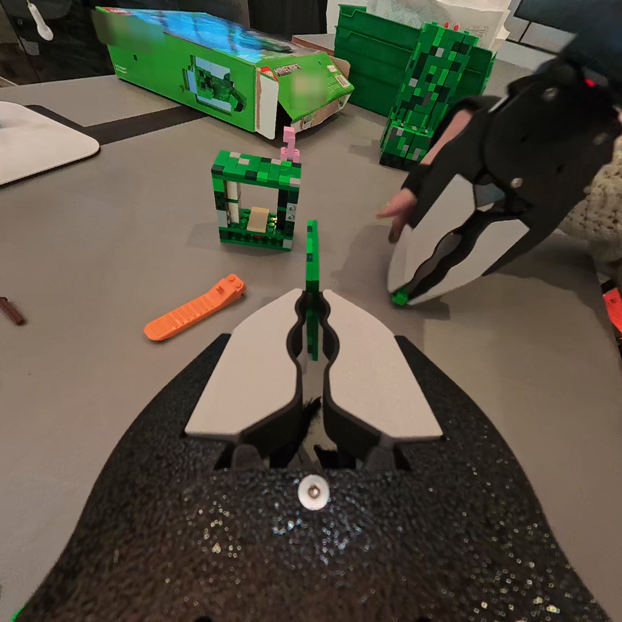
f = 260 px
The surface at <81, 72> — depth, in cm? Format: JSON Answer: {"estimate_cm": 207.7}
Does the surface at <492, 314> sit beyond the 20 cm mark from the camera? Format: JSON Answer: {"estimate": true}
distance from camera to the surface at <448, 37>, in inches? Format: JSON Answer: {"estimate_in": 12.1}
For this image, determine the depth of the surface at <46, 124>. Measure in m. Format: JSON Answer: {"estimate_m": 0.294}
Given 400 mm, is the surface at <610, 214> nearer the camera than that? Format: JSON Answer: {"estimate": true}
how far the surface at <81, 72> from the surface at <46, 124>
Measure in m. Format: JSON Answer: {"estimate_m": 2.890}
